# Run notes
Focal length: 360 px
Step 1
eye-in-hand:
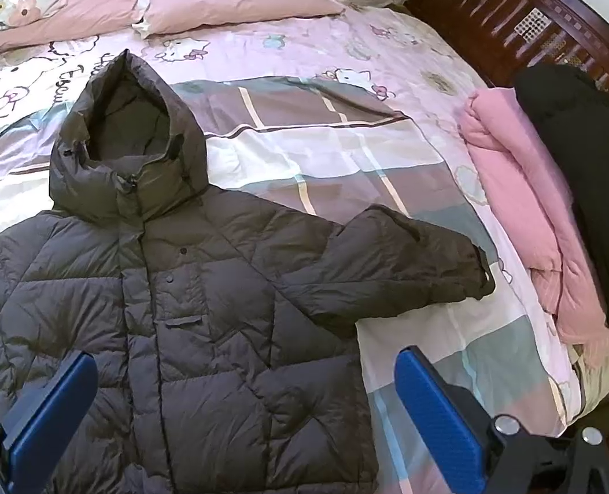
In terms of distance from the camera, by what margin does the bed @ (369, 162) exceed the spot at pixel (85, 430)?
Close to 37.8 cm.
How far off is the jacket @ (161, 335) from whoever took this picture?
Roughly 46.1 cm from the viewpoint.
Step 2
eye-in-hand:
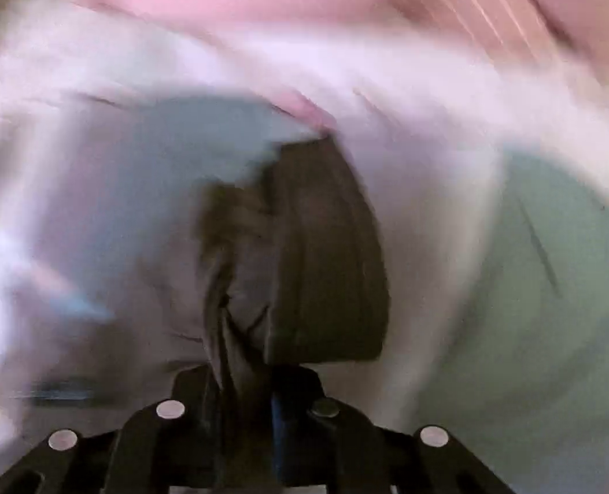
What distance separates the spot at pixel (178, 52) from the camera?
Around 27.2 cm.
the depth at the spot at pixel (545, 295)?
It's roughly 16.0 cm from the lens.
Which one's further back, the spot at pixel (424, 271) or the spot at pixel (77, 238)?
The spot at pixel (77, 238) sits farther back.
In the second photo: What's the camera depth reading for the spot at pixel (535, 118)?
It's 17.8 cm away.
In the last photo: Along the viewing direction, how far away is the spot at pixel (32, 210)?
The spot at pixel (32, 210) sits about 30.2 cm away.
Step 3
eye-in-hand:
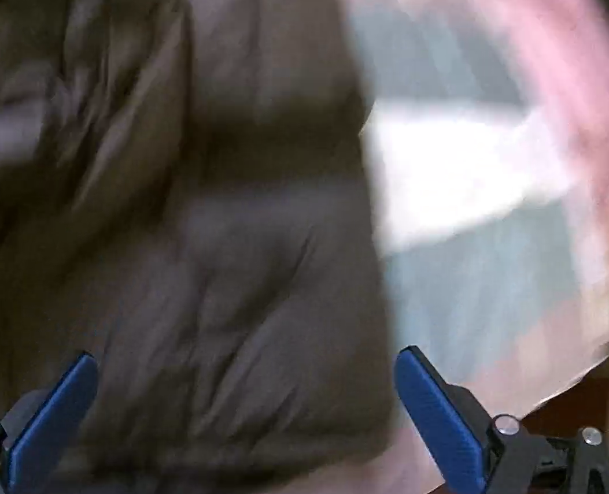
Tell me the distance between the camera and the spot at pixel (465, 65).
About 39.3 cm from the camera.
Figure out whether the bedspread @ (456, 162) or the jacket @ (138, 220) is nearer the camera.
Looks like the jacket.
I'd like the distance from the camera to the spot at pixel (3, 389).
Roughly 15.3 cm.
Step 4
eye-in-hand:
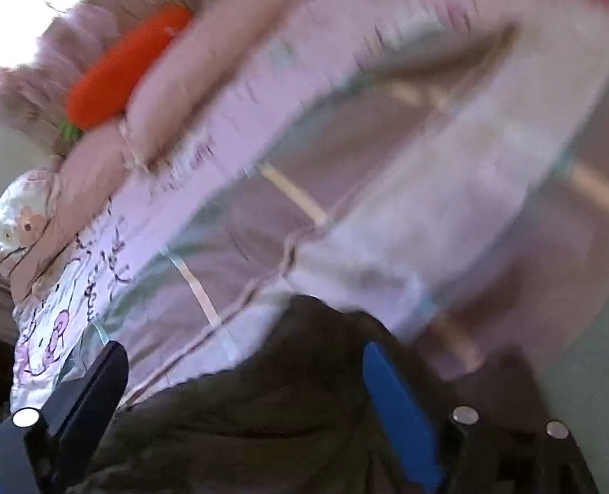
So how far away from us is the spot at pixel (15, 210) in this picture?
I'd estimate 77.3 cm.
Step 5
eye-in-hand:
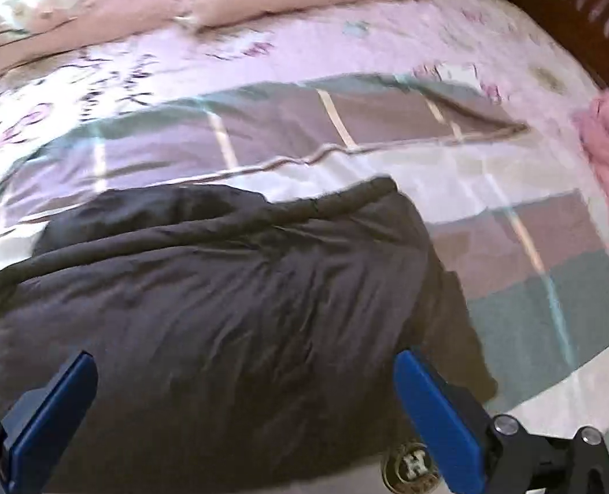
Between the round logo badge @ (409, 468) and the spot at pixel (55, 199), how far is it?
I get 61.8 cm.
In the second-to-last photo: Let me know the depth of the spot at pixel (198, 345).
The camera is 41.0 cm from the spot at pixel (198, 345).
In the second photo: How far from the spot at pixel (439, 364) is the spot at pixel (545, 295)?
About 7.0 cm apart.
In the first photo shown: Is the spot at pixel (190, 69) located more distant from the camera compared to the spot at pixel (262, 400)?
Yes
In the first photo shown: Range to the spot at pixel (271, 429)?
The spot at pixel (271, 429) sits about 40.7 cm away.
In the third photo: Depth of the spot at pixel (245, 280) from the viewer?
It's roughly 23.5 cm from the lens.
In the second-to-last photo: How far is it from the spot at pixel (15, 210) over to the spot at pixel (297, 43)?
About 88.6 cm, straight-line.
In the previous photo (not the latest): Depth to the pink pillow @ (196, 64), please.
I'd estimate 68.8 cm.
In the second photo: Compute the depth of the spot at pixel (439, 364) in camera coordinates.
Its depth is about 17.2 cm.
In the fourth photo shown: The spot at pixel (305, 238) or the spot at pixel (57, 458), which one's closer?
That's the spot at pixel (57, 458).
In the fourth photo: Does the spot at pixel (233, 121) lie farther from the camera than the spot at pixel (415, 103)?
Yes
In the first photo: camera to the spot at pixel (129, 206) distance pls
Estimated at 51.6 cm.
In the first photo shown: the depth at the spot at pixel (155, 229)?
Approximately 53.3 cm.
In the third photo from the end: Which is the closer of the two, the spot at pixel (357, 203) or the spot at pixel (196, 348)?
Should be the spot at pixel (196, 348).
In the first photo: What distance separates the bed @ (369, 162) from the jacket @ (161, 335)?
About 52.9 cm.
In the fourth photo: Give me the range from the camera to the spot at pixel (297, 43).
59.5 cm or so.
